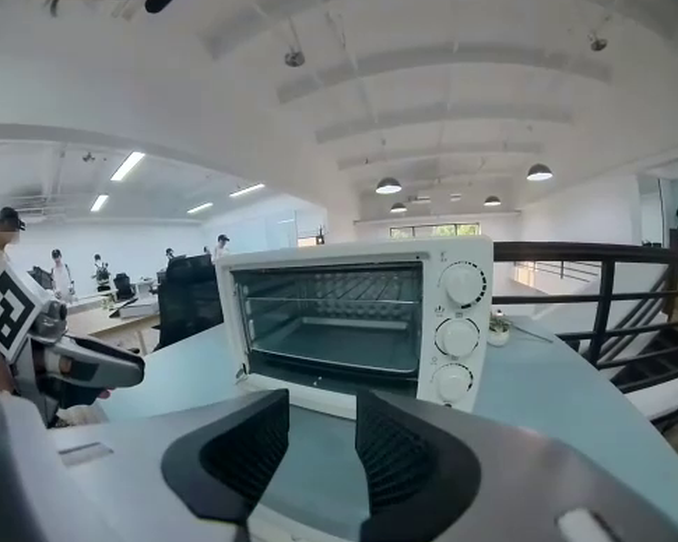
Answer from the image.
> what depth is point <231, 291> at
About 35.0 cm.
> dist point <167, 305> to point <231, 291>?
About 111.9 cm.
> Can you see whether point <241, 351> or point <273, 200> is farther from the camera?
Point <273, 200>.
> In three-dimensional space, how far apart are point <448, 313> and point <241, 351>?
About 35.8 cm.
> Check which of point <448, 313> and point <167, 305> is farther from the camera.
Point <167, 305>.
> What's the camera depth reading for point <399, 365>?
About 30.2 cm.
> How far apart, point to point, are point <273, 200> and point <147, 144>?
About 385.3 cm.
